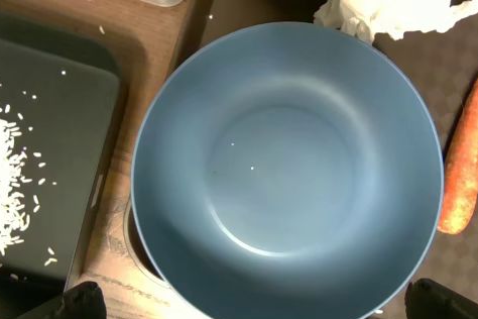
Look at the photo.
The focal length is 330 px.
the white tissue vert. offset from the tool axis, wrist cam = Up: 0.075 m.
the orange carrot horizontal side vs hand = Right.
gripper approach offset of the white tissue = 0.193 m.
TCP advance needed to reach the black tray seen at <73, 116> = 0.162 m.
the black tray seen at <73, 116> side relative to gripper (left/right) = Left.
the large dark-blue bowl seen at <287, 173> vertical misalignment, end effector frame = Down: 0.033 m.
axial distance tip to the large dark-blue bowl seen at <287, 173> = 0.159 m.
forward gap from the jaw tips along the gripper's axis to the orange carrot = 0.157 m.
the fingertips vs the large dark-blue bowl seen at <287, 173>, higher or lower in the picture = Lower.
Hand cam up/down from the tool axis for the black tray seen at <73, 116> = Up.
